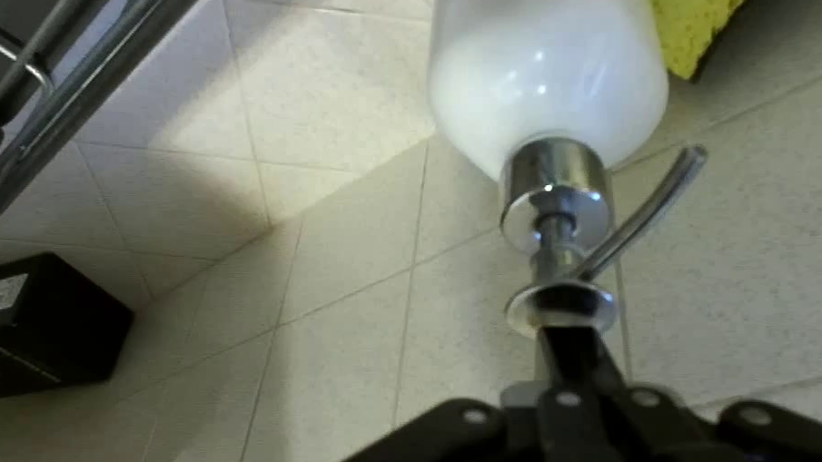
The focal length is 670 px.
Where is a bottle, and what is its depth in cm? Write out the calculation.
Position in the image: (545, 72)
Opposite edges: (429, 77), (666, 77)
Apparent size = 666 - 429 = 237 px
Actual size ≈ 6.9 cm
Distance from the camera = focal length * actual size / apparent size = 670 * 6.9 / 237 = 19.5 cm
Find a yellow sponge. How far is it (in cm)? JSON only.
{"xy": [695, 13], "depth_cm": 23.5}
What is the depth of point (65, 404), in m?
0.57
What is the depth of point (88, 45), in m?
0.30
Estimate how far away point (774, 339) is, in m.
0.20
